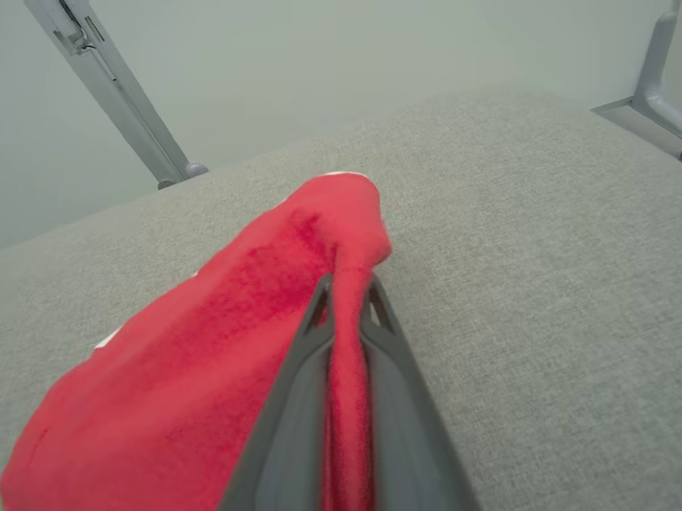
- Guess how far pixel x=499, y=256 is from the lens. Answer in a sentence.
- It's roughly 0.19 m from the lens.
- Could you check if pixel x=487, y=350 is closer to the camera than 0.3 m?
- yes
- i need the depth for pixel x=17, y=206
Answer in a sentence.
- I'd say 0.64 m.
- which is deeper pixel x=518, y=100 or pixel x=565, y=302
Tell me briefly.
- Farther: pixel x=518, y=100
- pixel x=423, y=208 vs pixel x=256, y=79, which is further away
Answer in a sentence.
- My answer is pixel x=256, y=79.
